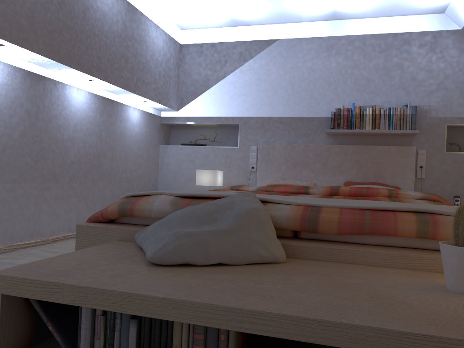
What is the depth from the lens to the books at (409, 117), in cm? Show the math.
Edge pixels: (409, 102), (408, 130)
Real size across the view: about 28.2 cm
Apparent size = sqrt((409 - 408)^2 + (130 - 102)^2) = 28 px
Focal length: about 400 px
Distance = focal length * real size / apparent size = 400 * 28.2 / 28 = 402.9 cm
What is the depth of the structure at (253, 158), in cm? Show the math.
Edge pixels: (253, 146), (253, 171)
Real size across the view: about 29.2 cm
Apparent size = 171 - 146 = 25 px
Distance = focal length * real size / apparent size = 400 * 29.2 / 25 = 467.2 cm
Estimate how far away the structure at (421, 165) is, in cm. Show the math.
Edge pixels: (422, 149), (420, 177)
Real size across the view: about 29.0 cm
Apparent size = sqrt((422 - 420)^2 + (177 - 149)^2) = 28 px
Distance = focal length * real size / apparent size = 400 * 29.0 / 28 = 414.3 cm
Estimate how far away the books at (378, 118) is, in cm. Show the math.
Edge pixels: (378, 107), (376, 129)
Real size across the view: about 23.0 cm
Apparent size = sqrt((378 - 376)^2 + (129 - 107)^2) = 22 px
Distance = focal length * real size / apparent size = 400 * 23.0 / 22 = 418.2 cm
